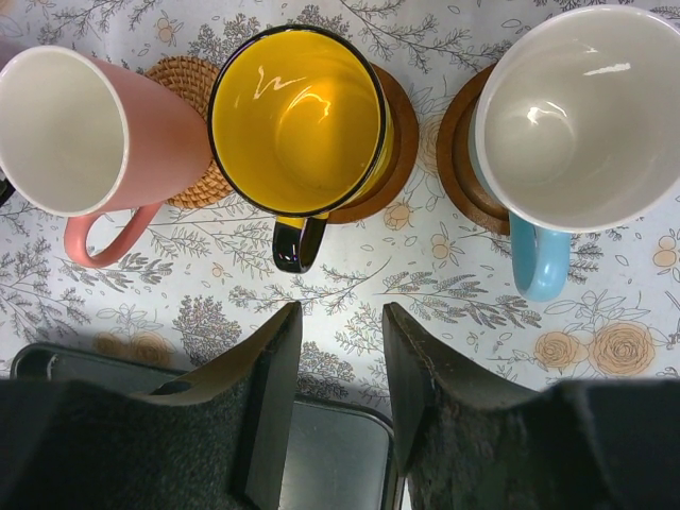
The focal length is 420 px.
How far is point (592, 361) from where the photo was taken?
279mm

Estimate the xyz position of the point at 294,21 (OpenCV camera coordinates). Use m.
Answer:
(-0.033, -0.160, 0.276)

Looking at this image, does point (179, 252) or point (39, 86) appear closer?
point (39, 86)

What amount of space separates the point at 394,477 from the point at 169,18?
0.376 meters

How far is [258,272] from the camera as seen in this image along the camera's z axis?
0.316m

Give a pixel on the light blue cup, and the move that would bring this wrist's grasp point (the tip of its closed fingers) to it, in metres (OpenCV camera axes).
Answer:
(584,117), offset (0.134, -0.098, 0.079)

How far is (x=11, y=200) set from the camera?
1.145ft

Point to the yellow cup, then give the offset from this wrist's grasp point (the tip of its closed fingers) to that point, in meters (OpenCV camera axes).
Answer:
(298,117), offset (-0.030, -0.113, 0.125)

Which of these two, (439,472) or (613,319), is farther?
(613,319)

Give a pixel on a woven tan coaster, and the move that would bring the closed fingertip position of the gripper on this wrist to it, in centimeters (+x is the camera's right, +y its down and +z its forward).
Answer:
[191, 85], offset (-10.7, -14.2, 14.4)

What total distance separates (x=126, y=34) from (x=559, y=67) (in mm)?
292

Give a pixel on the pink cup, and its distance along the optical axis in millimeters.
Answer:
(74, 128), 241 millimeters

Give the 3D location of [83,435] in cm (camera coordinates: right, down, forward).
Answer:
(-2.1, 1.4, 3.3)

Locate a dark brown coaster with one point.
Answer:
[404,117]

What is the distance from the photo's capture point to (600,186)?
19.2cm

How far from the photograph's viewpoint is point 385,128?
0.187 metres

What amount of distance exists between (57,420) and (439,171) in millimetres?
260

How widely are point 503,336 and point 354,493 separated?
17.6 centimetres

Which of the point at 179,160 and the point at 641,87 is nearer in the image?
the point at 641,87

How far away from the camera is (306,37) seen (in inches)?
7.55

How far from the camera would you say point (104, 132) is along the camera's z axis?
25.7 centimetres

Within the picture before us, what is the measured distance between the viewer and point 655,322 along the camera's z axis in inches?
10.50
